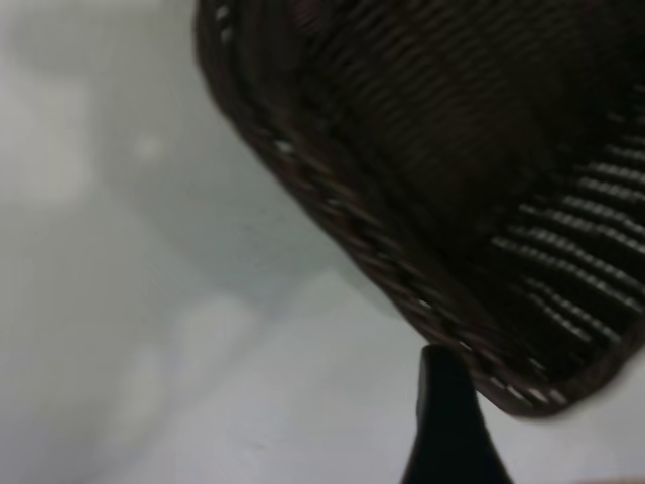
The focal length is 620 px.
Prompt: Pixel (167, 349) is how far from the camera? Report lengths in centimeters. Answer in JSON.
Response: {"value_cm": 29.6}

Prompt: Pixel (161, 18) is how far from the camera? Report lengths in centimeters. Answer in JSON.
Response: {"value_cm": 26.3}

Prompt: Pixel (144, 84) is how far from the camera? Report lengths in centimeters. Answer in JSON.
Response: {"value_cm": 26.7}

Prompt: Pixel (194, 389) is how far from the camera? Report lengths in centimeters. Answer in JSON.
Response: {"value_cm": 30.4}

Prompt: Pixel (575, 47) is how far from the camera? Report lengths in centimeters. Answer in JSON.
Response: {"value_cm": 30.5}

